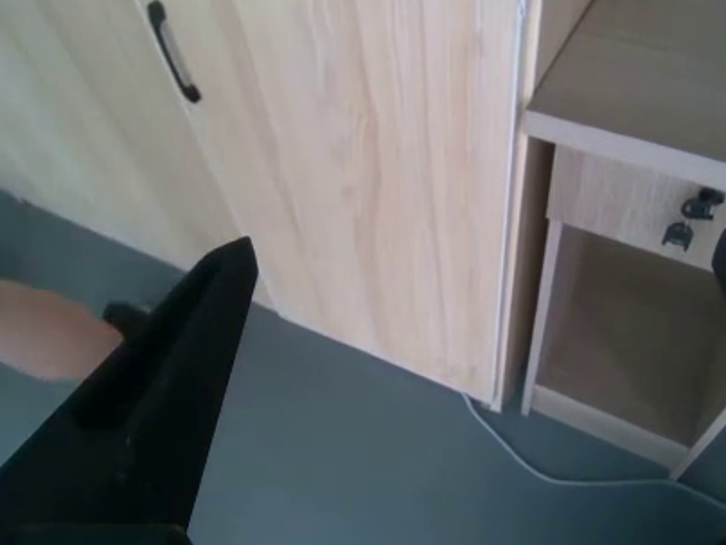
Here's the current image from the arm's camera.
Depth of the surface at (699, 195) from the viewer, in millimeters?

Roughly 441 millimetres

Depth of the surface at (241, 171) from the viewer, in millimeters?

Roughly 755 millimetres

Depth of the surface at (238, 536) from the viewer, in millimeters?

Roughly 943 millimetres

Depth of the surface at (516, 418) from the viewer, in millimeters?

Roughly 993 millimetres

Depth of the surface at (198, 98) from the viewer, in millimeters?

Roughly 673 millimetres

Depth of the surface at (146, 169) from the viewer, in millimeters?

Roughly 913 millimetres

